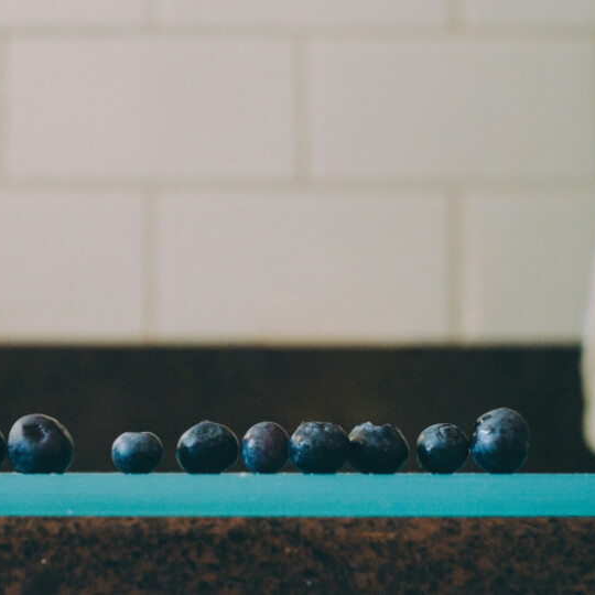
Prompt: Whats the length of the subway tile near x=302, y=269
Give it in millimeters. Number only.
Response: 143

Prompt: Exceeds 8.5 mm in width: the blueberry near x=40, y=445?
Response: yes

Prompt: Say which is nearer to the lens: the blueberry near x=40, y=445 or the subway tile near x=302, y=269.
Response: blueberry

